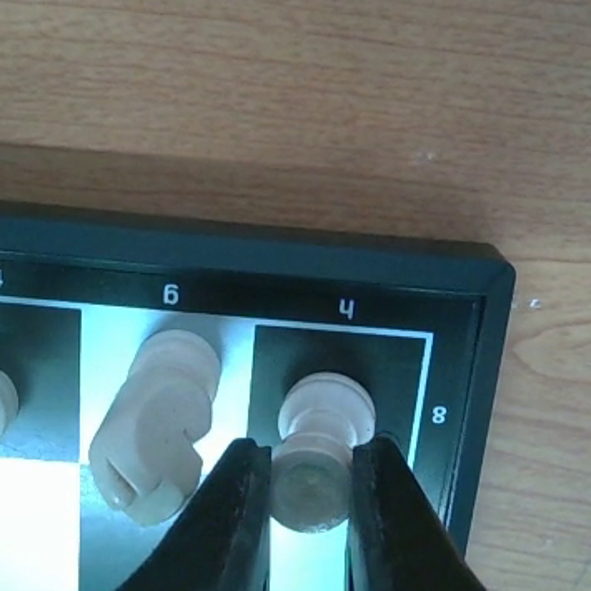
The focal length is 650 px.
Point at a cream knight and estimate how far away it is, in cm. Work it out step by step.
Position in the image: (158, 422)
Opposite edges: (113, 401), (195, 442)
Size in pixels = sqrt((195 - 113)**2 + (442 - 401)**2) = 92 px
Real size ~ 1.4 cm
Depth = focal length * real size / size in pixels = 650 * 1.4 / 92 = 9.9 cm
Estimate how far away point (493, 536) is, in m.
0.15
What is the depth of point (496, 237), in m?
0.13
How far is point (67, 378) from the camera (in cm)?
12.1
